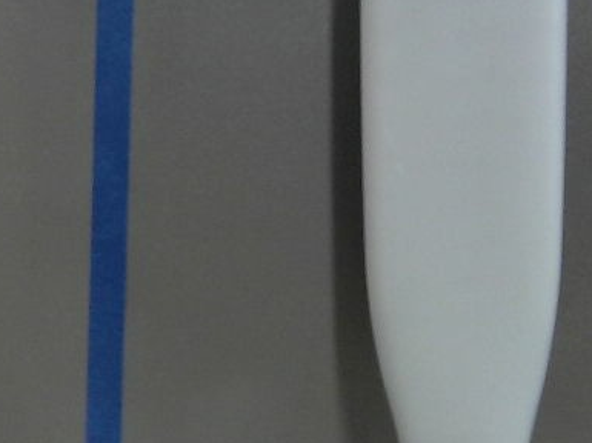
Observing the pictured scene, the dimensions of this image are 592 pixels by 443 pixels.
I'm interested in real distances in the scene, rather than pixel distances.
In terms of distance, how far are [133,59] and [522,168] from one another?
4.08 inches

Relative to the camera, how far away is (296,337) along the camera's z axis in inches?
7.55

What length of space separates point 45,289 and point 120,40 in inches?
2.74

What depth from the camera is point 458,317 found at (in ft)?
0.485

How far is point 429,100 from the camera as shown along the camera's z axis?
14.1 cm

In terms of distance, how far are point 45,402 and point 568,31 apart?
0.170 metres

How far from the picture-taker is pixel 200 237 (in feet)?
0.624

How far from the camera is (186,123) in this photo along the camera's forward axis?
18.7cm

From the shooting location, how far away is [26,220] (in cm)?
19.3

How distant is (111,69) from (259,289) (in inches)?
2.74

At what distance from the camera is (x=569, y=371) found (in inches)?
7.35

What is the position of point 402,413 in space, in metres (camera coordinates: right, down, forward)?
(0.023, 0.042, 0.157)

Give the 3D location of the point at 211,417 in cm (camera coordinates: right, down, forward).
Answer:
(-2.3, 5.3, 19.6)

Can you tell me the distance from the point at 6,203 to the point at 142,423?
0.070m

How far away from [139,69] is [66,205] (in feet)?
0.134

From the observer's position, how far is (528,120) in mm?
141

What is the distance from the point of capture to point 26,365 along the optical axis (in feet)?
0.649

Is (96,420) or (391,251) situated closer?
(391,251)

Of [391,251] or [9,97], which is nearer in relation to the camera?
[391,251]

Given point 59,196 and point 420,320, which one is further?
point 59,196

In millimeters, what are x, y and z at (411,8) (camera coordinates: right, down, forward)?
(23, -42, 139)
